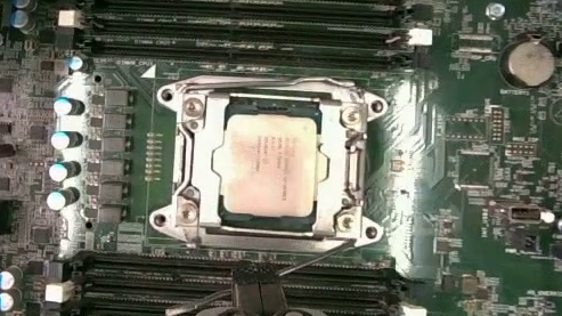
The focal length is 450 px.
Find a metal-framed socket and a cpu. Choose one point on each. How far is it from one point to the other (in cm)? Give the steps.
Metal-framed socket: pixel (188, 161), depth ≈ 19.8 cm
Cpu: pixel (266, 163), depth ≈ 19.4 cm
Difference in the image plane ≈ 3.4 cm
Depth difference = 19.8 - 19.4 = 0.4 cm
Straight-line distance = √(difference in the image plane² + depth difference²) = √(3.4² + 0.4²) = 3.4 cm
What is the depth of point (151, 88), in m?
0.20
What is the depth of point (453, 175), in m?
0.20
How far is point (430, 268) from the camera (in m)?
0.20
